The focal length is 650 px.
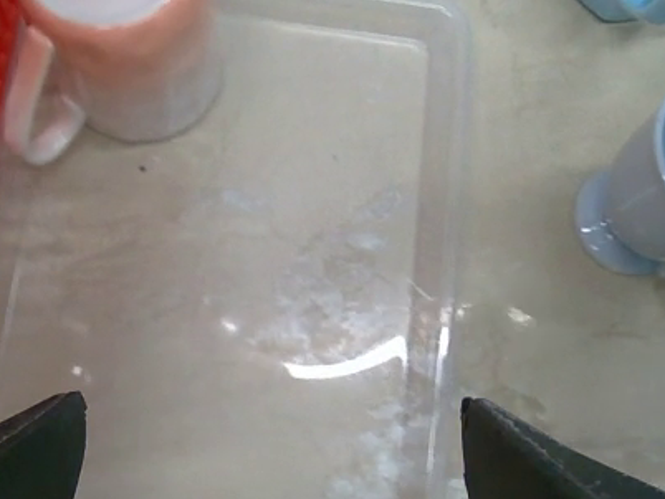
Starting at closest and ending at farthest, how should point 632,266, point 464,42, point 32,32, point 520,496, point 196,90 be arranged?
point 520,496
point 32,32
point 196,90
point 632,266
point 464,42

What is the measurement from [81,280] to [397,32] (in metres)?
0.227

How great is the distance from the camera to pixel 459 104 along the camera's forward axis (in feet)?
1.251

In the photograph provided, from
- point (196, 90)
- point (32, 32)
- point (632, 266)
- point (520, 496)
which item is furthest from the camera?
point (632, 266)

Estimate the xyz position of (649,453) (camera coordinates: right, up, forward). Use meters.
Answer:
(0.169, -0.109, 0.340)

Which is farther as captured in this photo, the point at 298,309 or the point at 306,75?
the point at 306,75

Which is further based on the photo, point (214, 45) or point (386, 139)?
point (386, 139)

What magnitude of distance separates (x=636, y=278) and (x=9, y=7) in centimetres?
36.4

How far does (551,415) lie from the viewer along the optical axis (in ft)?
1.112

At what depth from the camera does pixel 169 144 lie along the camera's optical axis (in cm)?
35.4

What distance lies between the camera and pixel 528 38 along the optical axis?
39.9 centimetres

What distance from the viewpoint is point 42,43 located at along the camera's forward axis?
275 mm

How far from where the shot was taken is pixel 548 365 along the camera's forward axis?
34.6cm

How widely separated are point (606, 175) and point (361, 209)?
13.7 centimetres

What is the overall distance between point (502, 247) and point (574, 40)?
14.0 centimetres

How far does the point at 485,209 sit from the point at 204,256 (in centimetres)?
15.7

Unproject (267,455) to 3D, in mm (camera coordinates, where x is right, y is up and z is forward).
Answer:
(-33, -104, 316)

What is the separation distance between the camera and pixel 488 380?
340 mm

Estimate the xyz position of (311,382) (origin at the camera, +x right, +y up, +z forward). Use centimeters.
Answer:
(-1.1, -6.9, 32.8)

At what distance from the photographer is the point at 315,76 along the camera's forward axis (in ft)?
1.231

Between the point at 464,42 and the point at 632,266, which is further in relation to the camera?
the point at 464,42

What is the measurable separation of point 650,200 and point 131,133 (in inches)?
9.96

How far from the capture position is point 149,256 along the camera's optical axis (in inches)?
13.23
